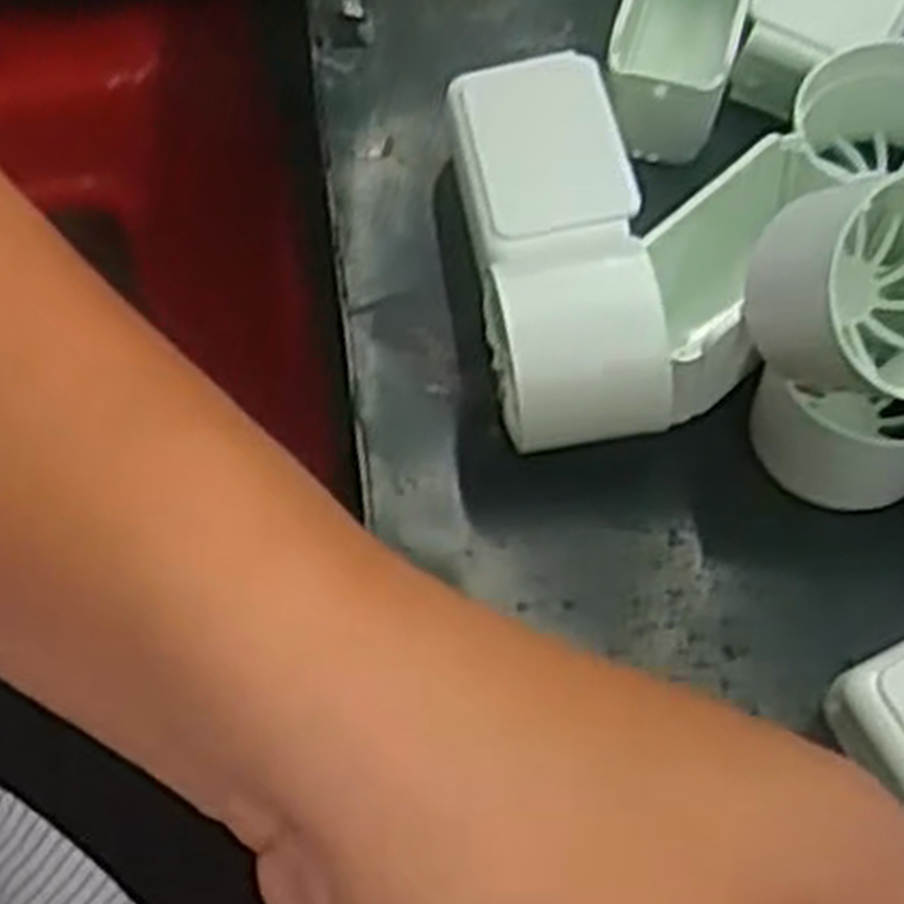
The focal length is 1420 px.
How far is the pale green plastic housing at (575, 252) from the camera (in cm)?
30.5
